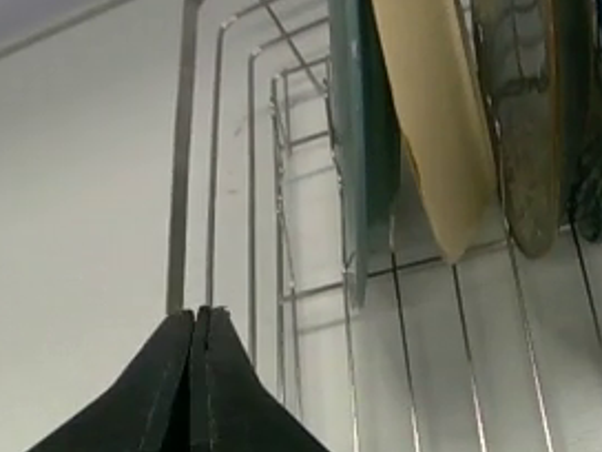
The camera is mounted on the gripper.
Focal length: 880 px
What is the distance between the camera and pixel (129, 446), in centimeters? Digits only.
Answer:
8.6
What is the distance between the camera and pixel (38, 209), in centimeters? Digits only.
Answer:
67.4
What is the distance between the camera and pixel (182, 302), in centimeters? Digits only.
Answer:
53.1
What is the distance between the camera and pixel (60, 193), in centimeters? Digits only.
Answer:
67.2
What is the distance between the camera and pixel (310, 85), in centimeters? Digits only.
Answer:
61.0
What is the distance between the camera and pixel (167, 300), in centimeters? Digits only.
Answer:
50.7
